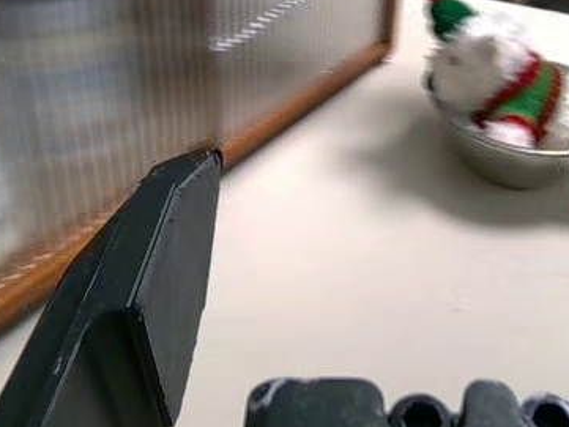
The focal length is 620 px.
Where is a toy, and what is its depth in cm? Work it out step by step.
Location: (517, 96)
Opposite edges: (472, 123), (529, 41)
Apparent span = sqrt((529 - 472)^2 + (123 - 41)^2) = 100 px
True span ≈ 6.2 cm
Distance from the camera = focal length * true span / apparent span = 620 * 6.2 / 100 = 38.4 cm
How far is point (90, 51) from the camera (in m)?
0.269
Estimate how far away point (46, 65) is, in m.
0.251
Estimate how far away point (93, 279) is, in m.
0.070
